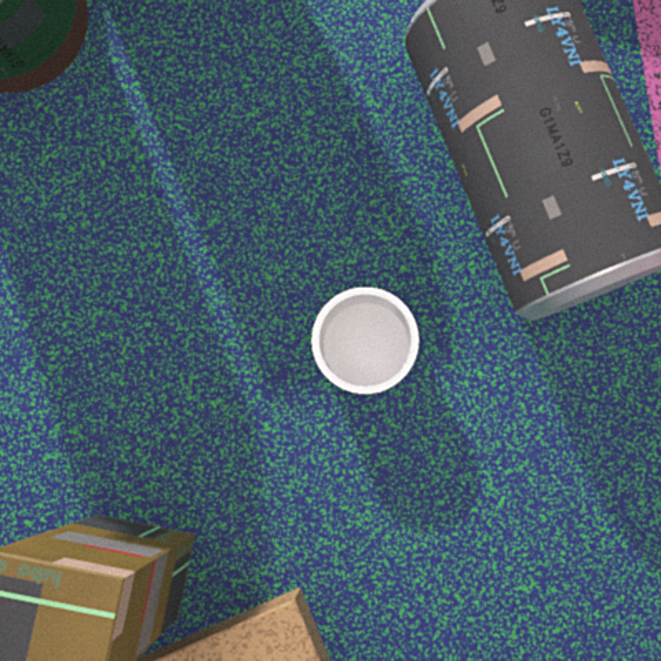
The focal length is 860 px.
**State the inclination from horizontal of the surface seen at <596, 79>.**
37 degrees.

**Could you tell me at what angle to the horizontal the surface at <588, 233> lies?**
13 degrees.

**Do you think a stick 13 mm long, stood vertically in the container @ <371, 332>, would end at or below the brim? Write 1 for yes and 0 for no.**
1

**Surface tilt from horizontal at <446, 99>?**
66 degrees.

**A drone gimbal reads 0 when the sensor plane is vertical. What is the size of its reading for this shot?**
83 degrees.

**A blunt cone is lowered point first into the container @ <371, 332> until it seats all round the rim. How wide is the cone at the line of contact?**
35 mm.

